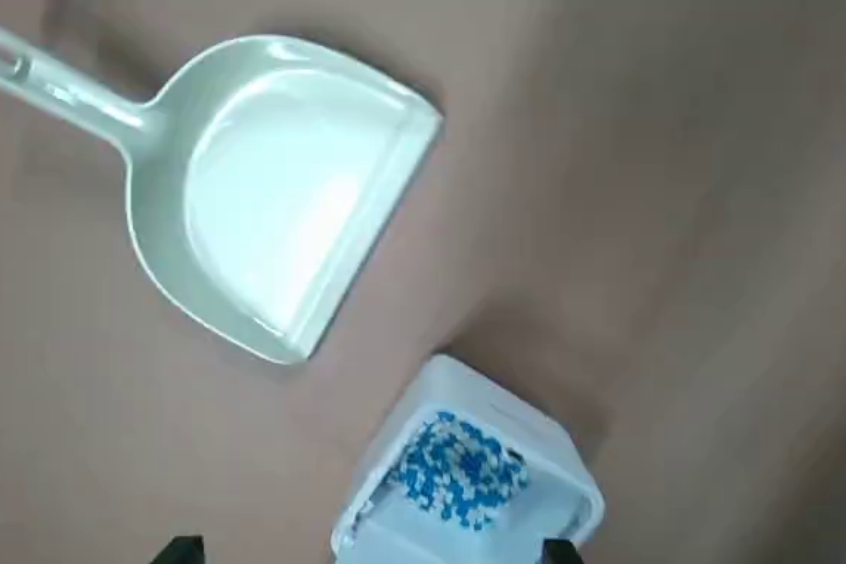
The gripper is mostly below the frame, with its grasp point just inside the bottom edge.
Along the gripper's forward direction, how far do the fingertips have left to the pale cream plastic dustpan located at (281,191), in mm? Around 316 millimeters to go.
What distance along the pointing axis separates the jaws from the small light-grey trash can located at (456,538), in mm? 335 millimeters or so.
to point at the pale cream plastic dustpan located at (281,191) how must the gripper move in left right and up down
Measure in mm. Jog 97 millimeters to the left and 146 millimeters up.
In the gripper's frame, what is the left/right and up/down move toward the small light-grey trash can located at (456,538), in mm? To line the gripper up with the small light-grey trash can located at (456,538) in its own frame, it should move 47 millimeters to the right and 150 millimeters down.
